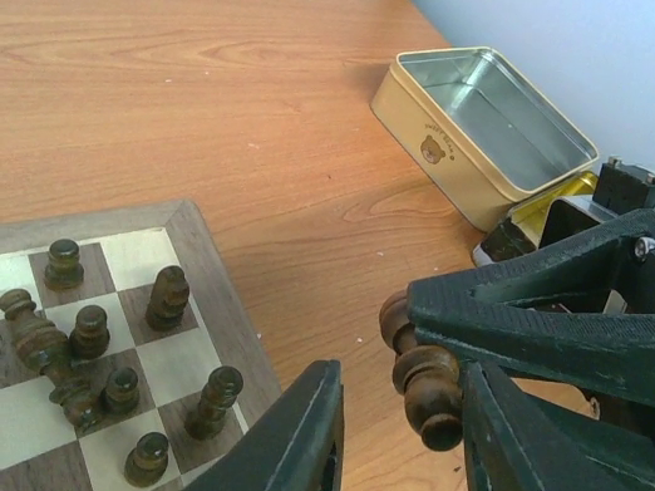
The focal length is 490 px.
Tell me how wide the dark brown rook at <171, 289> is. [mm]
16
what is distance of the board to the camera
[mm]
184
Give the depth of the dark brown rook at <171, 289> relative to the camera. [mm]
214
